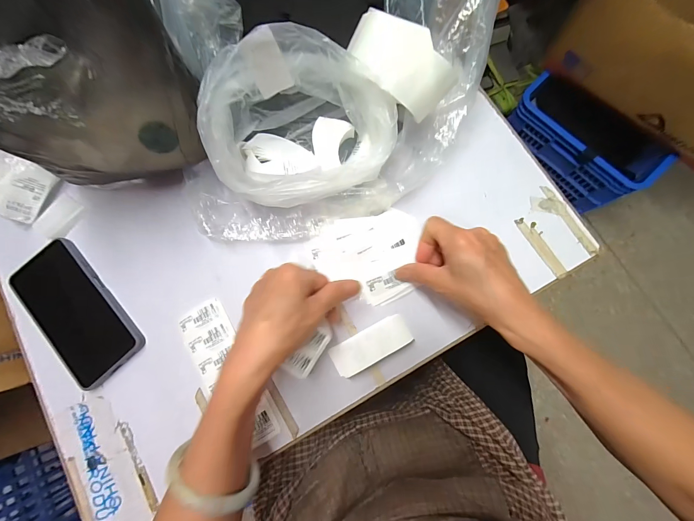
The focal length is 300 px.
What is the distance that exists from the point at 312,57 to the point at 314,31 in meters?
0.020

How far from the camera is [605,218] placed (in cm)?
105.0

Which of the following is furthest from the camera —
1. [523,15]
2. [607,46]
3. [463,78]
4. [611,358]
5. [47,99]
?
[523,15]

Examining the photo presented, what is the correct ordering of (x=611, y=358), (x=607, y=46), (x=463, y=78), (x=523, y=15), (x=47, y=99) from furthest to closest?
(x=523, y=15) → (x=611, y=358) → (x=607, y=46) → (x=463, y=78) → (x=47, y=99)

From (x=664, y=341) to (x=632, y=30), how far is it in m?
0.957

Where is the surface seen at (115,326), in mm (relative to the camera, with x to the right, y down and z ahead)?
(-249, 71, 321)

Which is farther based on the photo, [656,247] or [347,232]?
[656,247]

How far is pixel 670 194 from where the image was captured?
1033 mm

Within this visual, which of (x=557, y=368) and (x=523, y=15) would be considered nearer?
(x=557, y=368)

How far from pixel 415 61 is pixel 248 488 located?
0.380 metres

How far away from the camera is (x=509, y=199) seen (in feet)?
1.098

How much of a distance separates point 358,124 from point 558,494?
1316mm

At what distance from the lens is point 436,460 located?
33.9cm

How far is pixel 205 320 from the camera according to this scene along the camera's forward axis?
32.5cm

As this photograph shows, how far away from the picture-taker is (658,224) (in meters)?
1.052

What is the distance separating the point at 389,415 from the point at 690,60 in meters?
0.941

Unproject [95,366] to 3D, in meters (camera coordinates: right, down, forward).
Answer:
(-0.266, 0.112, 0.316)

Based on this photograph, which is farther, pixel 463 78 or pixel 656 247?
pixel 656 247

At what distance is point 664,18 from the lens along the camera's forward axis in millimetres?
612

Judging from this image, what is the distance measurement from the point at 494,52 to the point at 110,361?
56.23 inches

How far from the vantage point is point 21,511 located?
713 mm

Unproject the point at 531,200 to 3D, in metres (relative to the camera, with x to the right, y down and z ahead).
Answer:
(0.206, -0.067, 0.334)

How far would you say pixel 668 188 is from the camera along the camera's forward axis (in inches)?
40.51
